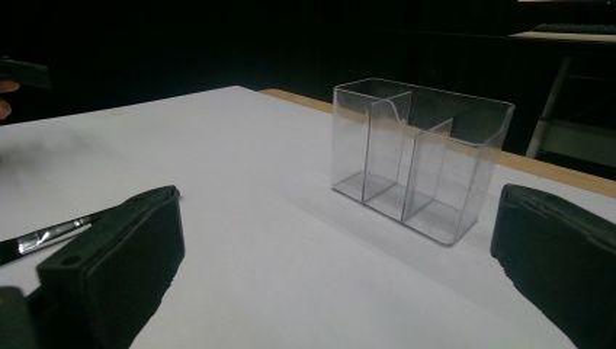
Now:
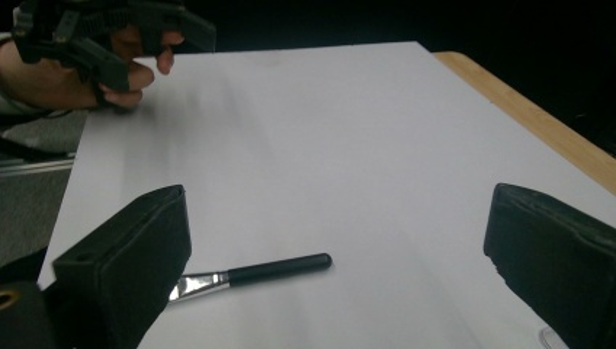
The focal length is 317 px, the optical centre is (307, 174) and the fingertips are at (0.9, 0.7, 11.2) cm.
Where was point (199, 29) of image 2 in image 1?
[31, 69]
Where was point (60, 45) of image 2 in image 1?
out of view
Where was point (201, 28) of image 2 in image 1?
[33, 68]
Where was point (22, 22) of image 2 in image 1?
out of view
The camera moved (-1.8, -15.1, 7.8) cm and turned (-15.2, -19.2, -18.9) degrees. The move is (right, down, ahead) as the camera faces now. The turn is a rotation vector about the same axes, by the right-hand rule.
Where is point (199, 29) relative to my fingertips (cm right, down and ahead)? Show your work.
Match in image 1: (31, 69)
Lens distortion: small
Without the rotation = (31, 69) rotated by (15.2, 19.2, 18.9) degrees = (209, -71)
Parallax in y = -71 - 29 = -100 px
Pixels from centre = -71 - 174 = -245 px
Depth = (focal length * move down - pixels from centre * move ahead) / parallax = (317 * (-15.1) - (-245) * 7.8) / (-100) = (-4786.7 - (-1911)) / (-100) = -2875.7 / (-100) = 28.8 cm
Right of the camera = (x - centre x) * depth / focal length = (199 - 307) * 28.8 / 317 = -9.8 cm
Down from the camera = (y - centre y) * depth / focal length = (29 - 174) * 28.8 / 317 = -13.2 cm
Offset = (right, down, depth) - fingertips = (-9.8, -13.2, 28.8) - (0.9, 0.7, 11.2) = (-10.7, -13.9, 17.6) cm
Would closing now pinch that exact spot? no
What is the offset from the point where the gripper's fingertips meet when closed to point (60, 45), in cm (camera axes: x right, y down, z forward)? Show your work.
Match in image 1: out of view, so can't triangulate
Depth ≈ 21.4 cm
Right of the camera ≈ -16.9 cm
Down from the camera ≈ -8.8 cm
Offset = (right, down, depth) - fingertips = (-16.9, -8.8, 21.4) - (0.9, 0.7, 11.2) = (-17.8, -9.5, 10.2) cm
Would closing now pinch that exact spot? no
